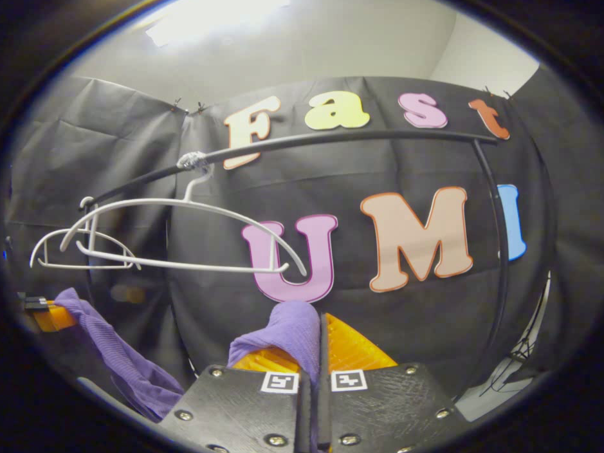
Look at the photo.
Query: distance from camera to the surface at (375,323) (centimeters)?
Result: 53.7
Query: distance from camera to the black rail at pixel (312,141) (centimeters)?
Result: 26.0
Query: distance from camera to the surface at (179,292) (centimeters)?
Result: 60.6
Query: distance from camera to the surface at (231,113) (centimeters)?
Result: 77.9
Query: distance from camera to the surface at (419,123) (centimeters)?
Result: 59.0
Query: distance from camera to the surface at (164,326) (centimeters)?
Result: 54.8
